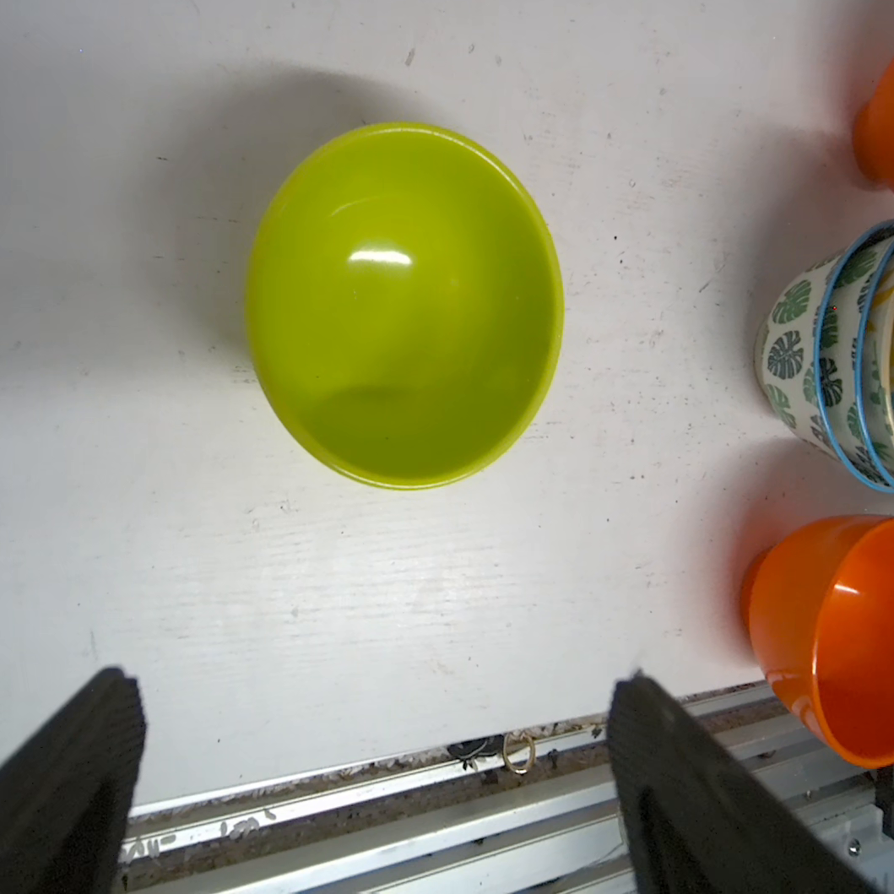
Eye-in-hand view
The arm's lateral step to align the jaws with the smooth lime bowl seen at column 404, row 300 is 0.9 centimeters right.
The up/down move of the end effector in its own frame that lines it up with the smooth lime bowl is 1.0 centimeters up.
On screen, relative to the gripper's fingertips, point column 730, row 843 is lower.
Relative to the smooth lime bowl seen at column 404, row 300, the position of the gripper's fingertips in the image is lower.
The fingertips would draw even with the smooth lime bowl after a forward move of 15.7 centimeters.
